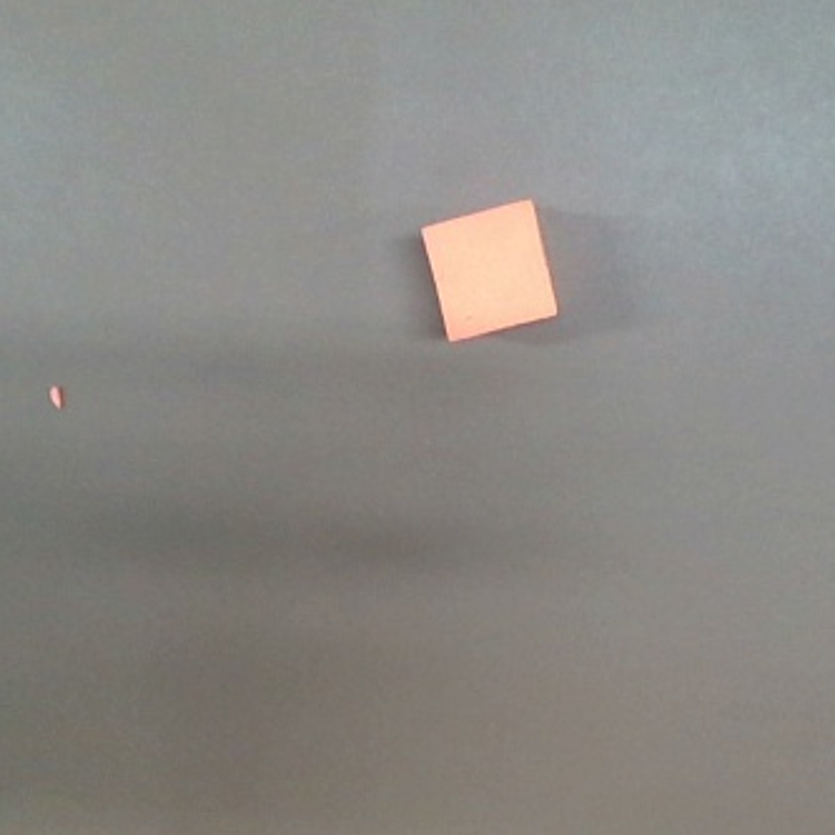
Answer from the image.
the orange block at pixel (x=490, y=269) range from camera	50.9 cm.
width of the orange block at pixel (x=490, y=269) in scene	5.9 cm.
